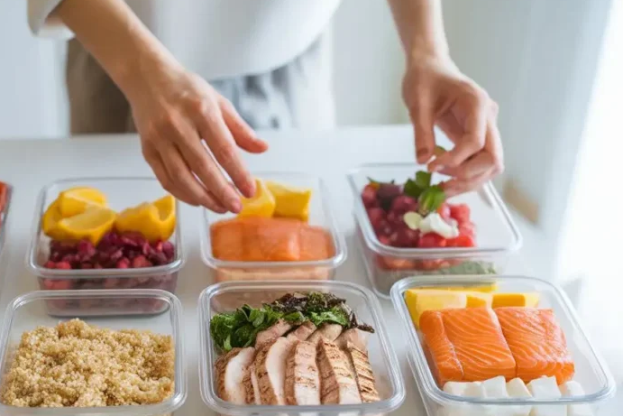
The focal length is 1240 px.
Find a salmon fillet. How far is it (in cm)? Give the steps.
Location: (536, 343)
Edge pixels: (508, 308), (566, 381)
Apparent size = sqrt((566 - 508)**2 + (381 - 308)**2) = 93 px
Actual size ~ 8.1 cm
Depth = focal length * actual size / apparent size = 1240 * 8.1 / 93 = 108.0 cm
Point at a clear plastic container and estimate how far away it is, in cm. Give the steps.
Location: (491, 408)
Edge pixels: (398, 317), (598, 405)
Apparent size = sqrt((598 - 398)**2 + (405 - 317)**2) = 219 px
Actual size ~ 18.7 cm
Depth = focal length * actual size / apparent size = 1240 * 18.7 / 219 = 105.9 cm
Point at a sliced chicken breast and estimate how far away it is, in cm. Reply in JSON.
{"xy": [274, 386], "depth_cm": 103.3}
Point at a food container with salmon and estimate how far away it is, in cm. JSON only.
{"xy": [500, 363], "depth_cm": 105.8}
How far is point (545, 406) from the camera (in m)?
1.024
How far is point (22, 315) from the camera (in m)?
1.169
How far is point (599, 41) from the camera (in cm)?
155.2
